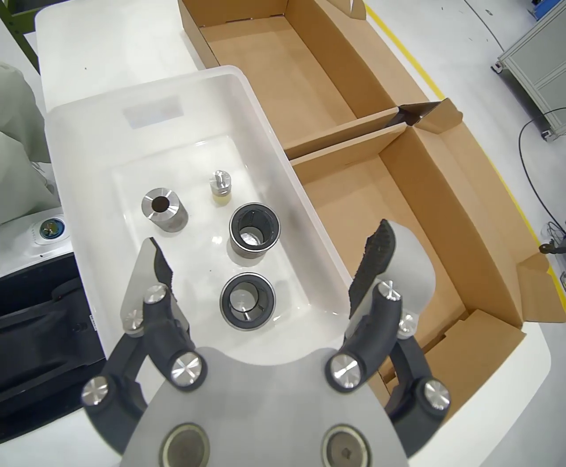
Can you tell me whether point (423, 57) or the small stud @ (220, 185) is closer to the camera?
The small stud @ (220, 185).

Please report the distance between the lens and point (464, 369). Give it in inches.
9.3 inches.

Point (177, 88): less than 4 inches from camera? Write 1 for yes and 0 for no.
0

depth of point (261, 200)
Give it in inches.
11.6 inches.

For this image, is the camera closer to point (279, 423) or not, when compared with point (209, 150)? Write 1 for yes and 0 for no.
1

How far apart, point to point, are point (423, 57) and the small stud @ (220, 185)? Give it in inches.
88.1 inches.

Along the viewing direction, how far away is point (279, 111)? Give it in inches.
13.5 inches.

